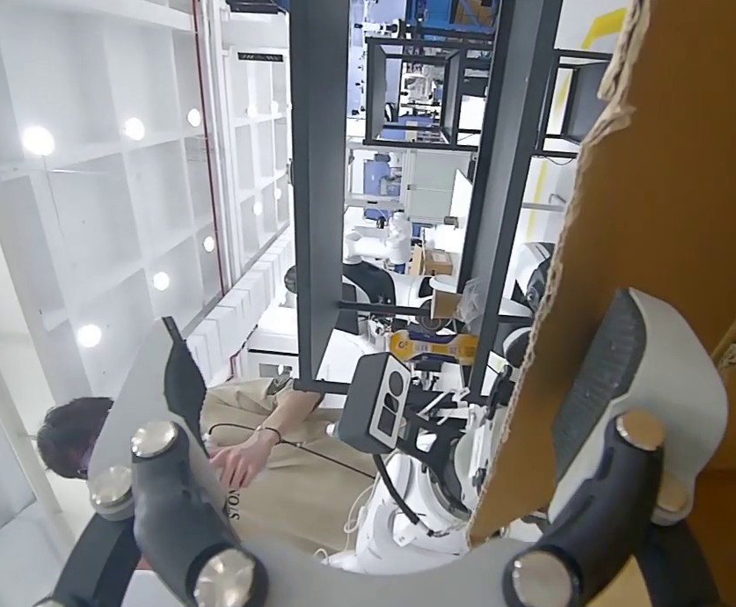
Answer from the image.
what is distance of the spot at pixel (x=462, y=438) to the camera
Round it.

33 centimeters from the camera.

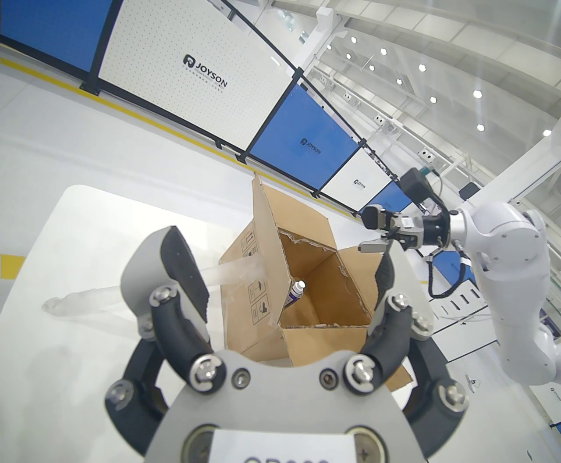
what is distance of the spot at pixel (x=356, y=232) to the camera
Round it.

361 centimeters from the camera.

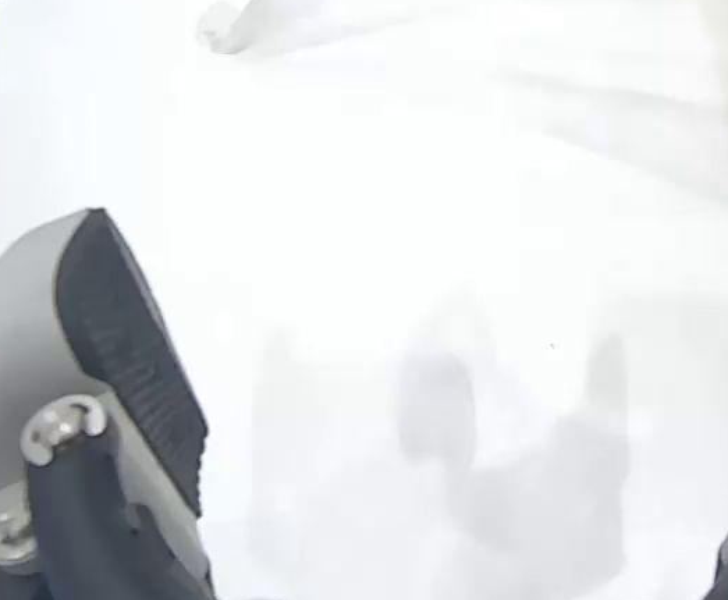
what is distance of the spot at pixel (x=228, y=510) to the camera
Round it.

24 centimeters from the camera.

